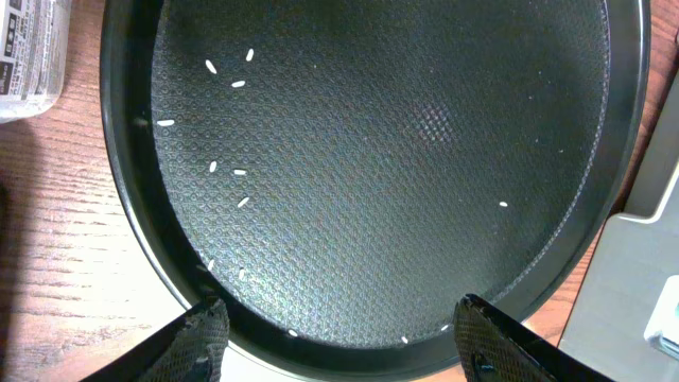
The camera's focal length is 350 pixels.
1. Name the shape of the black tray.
Round, with a raised rim.
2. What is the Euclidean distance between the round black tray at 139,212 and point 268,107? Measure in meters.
0.080
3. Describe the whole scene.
A round black tray with a textured surface sits on a wooden tabletop, with a few small white grains scattered across it. Part of a clear container with a printed label shows at the upper left, and a grey object is partly visible at the right. Two dark gripper fingers reach in from the bottom edge.
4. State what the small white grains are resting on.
The small white grains are resting on a round black tray.
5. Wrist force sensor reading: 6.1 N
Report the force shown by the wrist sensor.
6.1 N
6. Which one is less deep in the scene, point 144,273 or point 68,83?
point 68,83
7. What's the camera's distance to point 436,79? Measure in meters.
0.214
